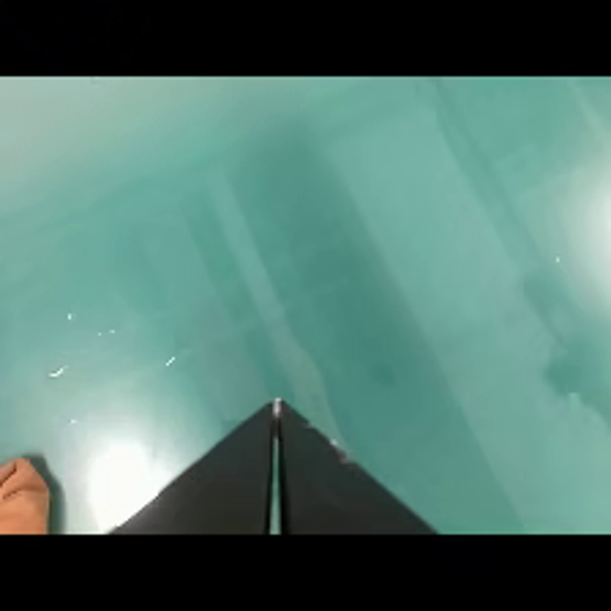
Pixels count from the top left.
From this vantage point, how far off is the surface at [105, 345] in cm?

43.9

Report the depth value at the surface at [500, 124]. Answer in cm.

48.9

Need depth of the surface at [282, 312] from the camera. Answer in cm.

44.9

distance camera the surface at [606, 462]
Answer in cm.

43.4

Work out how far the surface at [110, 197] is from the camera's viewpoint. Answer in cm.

46.2

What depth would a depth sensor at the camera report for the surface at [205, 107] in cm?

48.1

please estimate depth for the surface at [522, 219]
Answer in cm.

47.2

